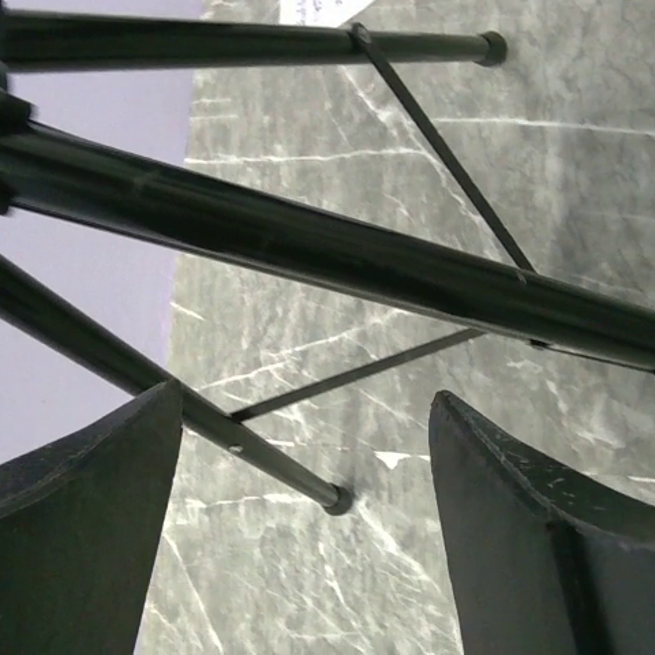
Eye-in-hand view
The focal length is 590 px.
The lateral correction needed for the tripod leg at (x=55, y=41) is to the left.
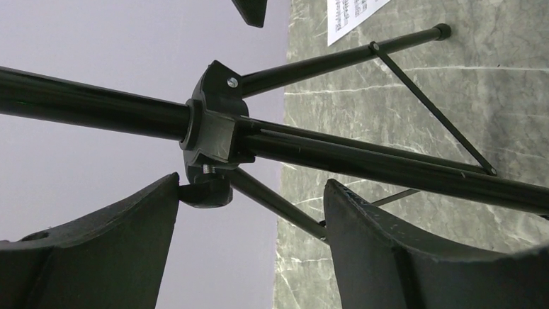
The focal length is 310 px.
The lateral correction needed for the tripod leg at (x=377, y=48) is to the right.
